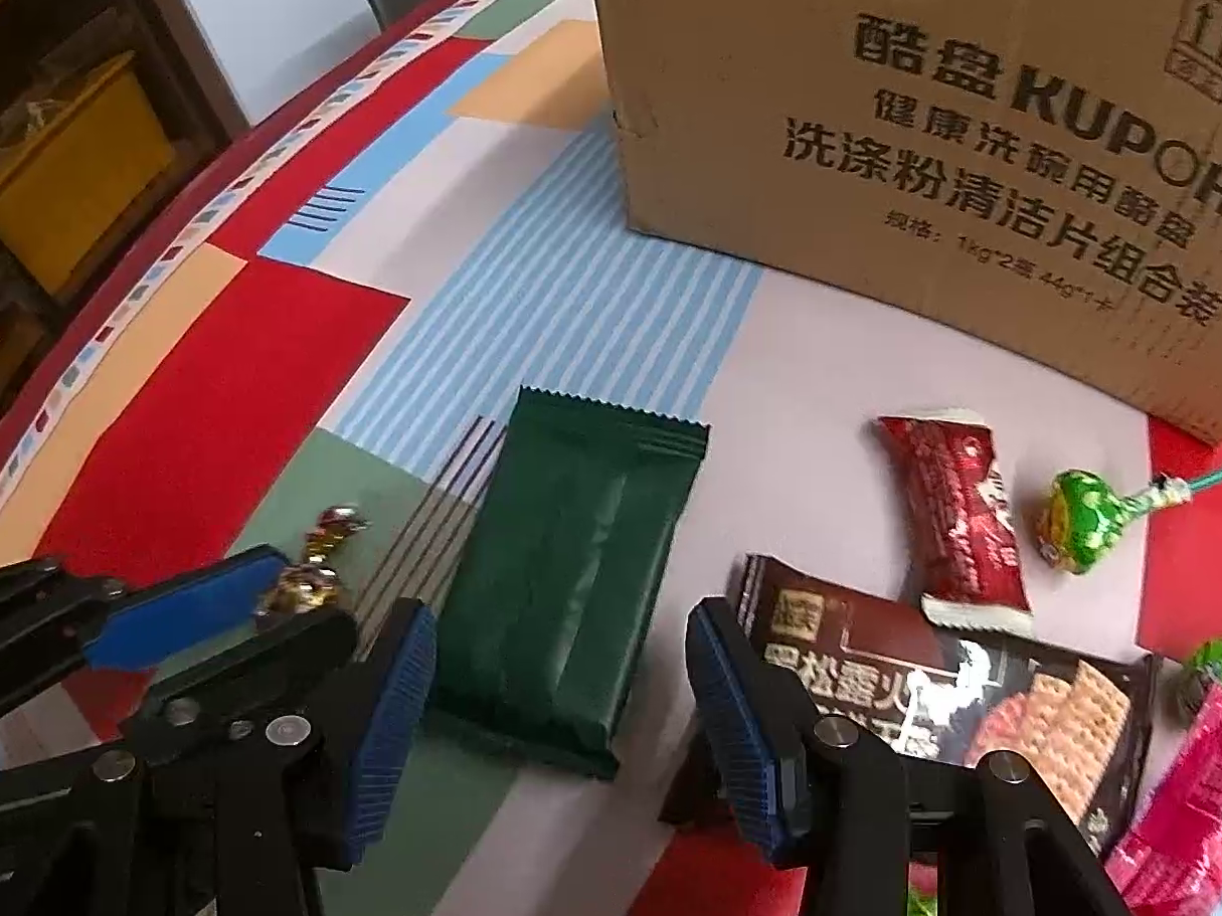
Q1. Select the object that is smaller in real life: the candy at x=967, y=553 or the dark green snack packet.
[A] the candy
[B] the dark green snack packet
A1. A

Q2. Which way along the image's horizontal axis does the box at x=922, y=54 need to go to meet the dark green snack packet? Choose left or right.
[A] left
[B] right
A2. A

Q3. Compared with the candy, is the dark green snack packet further right or left in the photo?
[A] left
[B] right
A3. A

